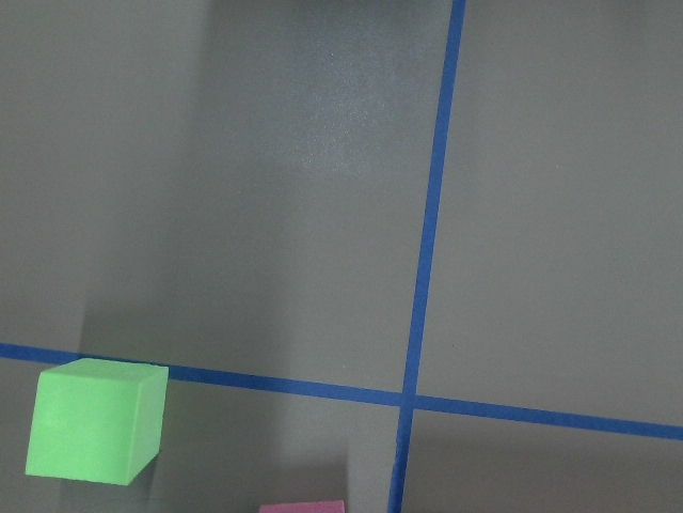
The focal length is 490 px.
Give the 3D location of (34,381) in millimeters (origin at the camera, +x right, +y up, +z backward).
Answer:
(-219, -90, -350)

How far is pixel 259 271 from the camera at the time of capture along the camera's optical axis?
361 millimetres

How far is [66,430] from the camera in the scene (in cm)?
29.0

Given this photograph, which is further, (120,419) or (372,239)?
(372,239)

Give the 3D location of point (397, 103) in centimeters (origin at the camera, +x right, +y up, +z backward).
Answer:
(4.2, 11.4, -37.2)

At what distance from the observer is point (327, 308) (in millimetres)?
362

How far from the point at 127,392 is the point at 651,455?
37.5 cm

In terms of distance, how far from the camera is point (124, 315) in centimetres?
35.5

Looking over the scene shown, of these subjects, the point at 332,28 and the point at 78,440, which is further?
the point at 332,28

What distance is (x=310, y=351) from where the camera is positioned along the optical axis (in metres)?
0.36

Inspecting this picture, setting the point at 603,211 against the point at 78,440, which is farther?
the point at 603,211

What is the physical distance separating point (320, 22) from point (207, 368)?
0.27 meters

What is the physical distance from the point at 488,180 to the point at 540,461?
0.21 metres

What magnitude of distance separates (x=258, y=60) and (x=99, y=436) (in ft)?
0.91

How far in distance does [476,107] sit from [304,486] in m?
0.31

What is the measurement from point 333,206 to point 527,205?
14.7 centimetres

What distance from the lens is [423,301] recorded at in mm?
366

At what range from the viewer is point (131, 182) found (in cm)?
36.0

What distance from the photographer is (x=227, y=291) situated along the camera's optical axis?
359mm

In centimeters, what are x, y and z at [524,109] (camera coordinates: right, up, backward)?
(14.0, 11.1, -37.7)

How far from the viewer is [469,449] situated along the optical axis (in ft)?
1.19
